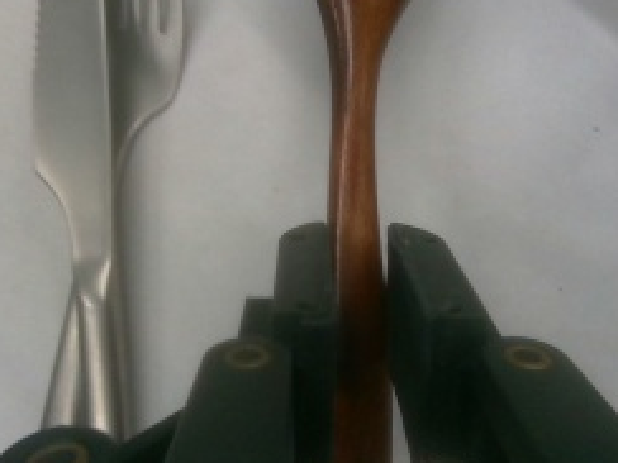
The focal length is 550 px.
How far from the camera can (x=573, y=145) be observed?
0.135 meters

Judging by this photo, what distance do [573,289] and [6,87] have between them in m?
0.166

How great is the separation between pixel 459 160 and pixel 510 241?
0.024 m

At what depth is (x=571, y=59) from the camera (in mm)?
137

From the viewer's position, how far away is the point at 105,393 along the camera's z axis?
0.478 feet

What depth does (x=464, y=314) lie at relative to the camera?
72 millimetres

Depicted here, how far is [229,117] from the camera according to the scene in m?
0.150

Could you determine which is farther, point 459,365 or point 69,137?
point 69,137

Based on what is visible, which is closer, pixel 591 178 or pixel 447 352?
pixel 447 352

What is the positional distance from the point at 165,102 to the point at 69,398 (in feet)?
0.277

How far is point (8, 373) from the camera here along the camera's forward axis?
0.505 ft

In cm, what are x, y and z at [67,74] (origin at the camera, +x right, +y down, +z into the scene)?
(-6.2, -4.0, 14.1)

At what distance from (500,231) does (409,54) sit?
0.051 m

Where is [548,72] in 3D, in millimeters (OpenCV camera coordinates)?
(60, -40, 138)

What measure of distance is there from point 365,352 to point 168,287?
7.6cm

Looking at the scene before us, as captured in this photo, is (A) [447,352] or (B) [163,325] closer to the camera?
(A) [447,352]

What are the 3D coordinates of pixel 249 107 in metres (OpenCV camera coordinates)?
(-0.016, -0.034, 0.150)

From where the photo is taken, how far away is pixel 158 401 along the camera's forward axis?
0.147 metres

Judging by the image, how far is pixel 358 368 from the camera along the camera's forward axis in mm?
89

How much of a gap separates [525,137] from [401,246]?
0.067 meters

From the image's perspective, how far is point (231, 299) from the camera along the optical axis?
0.146 m
